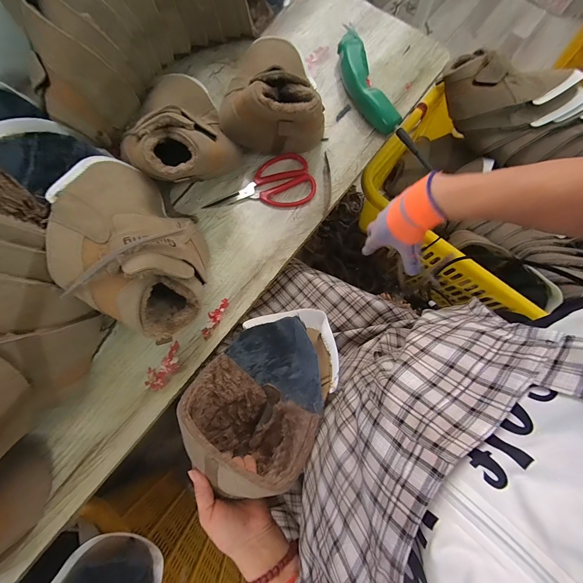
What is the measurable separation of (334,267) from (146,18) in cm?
72.2

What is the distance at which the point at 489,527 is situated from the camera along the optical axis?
0.530 feet

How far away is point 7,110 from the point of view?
44.5 cm

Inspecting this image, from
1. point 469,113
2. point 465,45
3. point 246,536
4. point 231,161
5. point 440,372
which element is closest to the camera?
point 440,372

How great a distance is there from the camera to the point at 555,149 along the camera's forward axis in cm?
66.3

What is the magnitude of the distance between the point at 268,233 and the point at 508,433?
387 mm

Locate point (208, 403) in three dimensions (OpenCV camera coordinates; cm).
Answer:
(-11.1, 14.9, 37.8)

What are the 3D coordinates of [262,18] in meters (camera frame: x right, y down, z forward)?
(-0.058, -0.545, 0.569)

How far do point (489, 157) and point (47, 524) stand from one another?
1133mm

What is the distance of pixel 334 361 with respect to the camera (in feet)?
1.204

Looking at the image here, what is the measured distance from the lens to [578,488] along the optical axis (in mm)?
147

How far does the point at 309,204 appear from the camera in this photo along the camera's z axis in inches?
19.28

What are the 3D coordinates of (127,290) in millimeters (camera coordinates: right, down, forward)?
(-178, -1, 309)

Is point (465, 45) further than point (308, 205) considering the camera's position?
Yes

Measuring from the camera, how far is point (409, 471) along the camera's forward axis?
0.187 m

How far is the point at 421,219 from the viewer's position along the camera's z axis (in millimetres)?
346

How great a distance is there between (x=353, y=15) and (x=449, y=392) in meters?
0.766

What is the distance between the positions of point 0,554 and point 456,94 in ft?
3.731

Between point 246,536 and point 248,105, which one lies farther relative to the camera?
point 248,105

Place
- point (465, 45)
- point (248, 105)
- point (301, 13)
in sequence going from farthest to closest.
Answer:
point (465, 45)
point (301, 13)
point (248, 105)

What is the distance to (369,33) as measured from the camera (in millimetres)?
589

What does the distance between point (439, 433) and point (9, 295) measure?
1.413ft

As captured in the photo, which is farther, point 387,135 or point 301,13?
point 301,13
